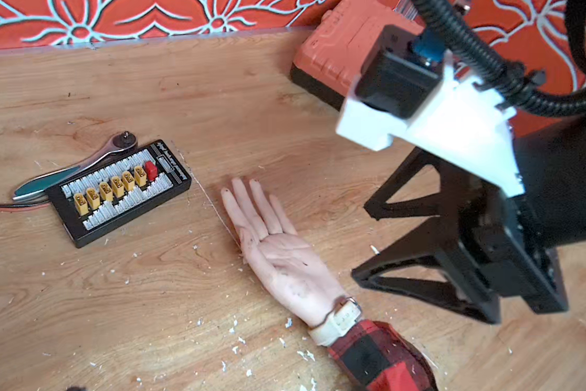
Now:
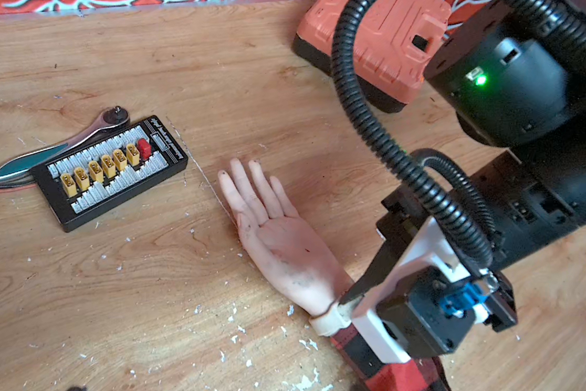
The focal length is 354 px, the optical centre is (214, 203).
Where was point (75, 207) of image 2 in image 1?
[87, 225]
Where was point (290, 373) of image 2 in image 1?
[288, 383]
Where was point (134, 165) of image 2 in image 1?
[141, 185]
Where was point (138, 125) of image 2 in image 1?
[145, 149]
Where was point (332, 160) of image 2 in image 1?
[328, 181]
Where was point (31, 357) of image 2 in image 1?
[44, 364]
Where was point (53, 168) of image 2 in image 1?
[67, 188]
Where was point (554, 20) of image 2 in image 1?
moved
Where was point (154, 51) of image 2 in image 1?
[160, 80]
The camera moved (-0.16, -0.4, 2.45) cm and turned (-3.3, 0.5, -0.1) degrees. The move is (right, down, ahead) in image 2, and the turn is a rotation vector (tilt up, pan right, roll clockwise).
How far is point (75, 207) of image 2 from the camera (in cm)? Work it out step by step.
In image 1: (87, 225)
Lens distortion: small
With the camera's turn undone = (87, 225) rotated by (3.3, -0.5, 0.1) degrees = (84, 204)
Disparity in x = 84 - 75 = 9 px, too small to triangulate
Estimated depth ~ 32.9 cm
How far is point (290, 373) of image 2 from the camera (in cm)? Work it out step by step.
In image 1: (288, 383)
Lens distortion: small, but non-square pixels can throw off triangulation
Estimated depth ~ 31.7 cm
